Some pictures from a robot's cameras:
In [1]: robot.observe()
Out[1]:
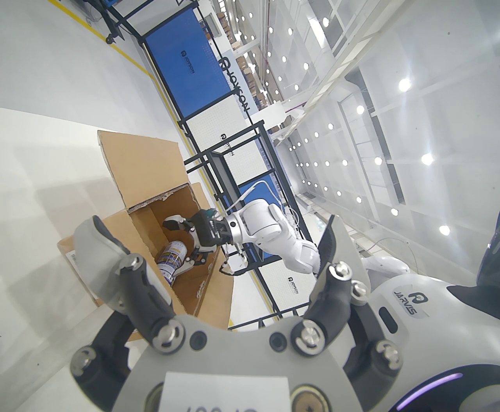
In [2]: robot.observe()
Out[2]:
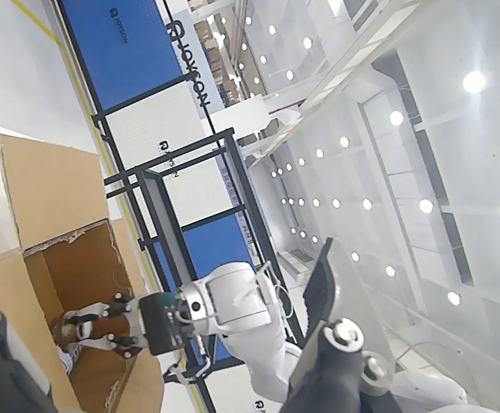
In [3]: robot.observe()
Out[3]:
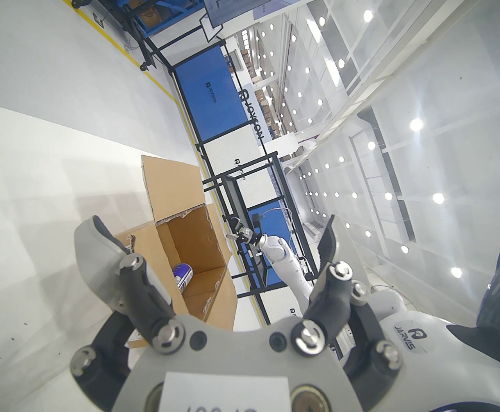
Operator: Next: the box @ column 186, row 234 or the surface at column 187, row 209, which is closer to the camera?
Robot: the surface at column 187, row 209
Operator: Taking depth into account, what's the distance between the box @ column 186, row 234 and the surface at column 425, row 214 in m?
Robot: about 5.56 metres
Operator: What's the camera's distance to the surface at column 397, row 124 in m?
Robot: about 3.99 metres
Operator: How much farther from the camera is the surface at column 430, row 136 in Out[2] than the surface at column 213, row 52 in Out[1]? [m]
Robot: 2.33 metres
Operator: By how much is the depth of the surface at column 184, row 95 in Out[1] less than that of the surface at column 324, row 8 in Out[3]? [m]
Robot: 0.47 metres
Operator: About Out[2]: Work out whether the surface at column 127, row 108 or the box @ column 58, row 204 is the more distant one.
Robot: the surface at column 127, row 108
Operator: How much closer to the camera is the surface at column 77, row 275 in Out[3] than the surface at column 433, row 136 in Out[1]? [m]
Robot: 3.13 metres
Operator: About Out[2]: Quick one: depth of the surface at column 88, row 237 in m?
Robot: about 0.57 metres
